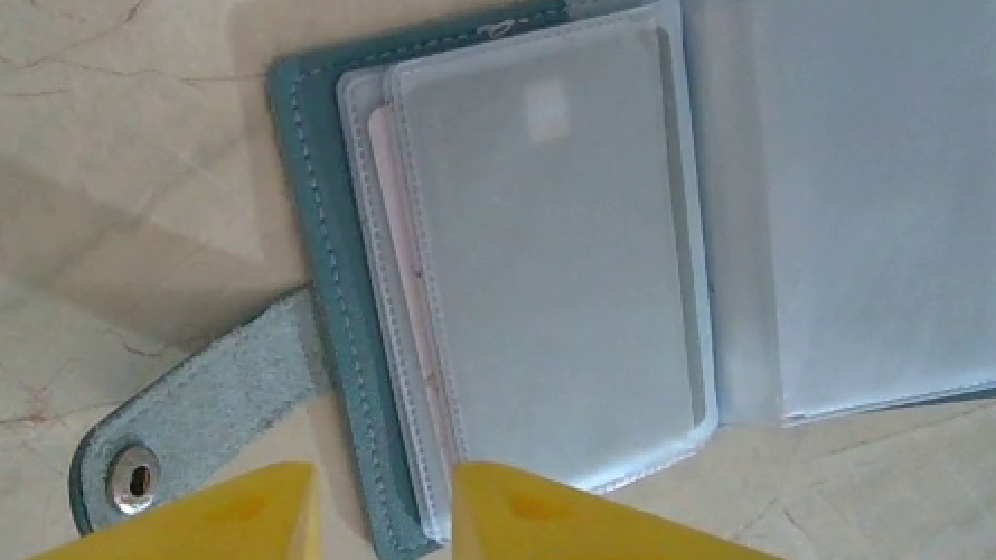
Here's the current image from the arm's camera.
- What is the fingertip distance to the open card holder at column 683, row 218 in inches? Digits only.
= 4.1
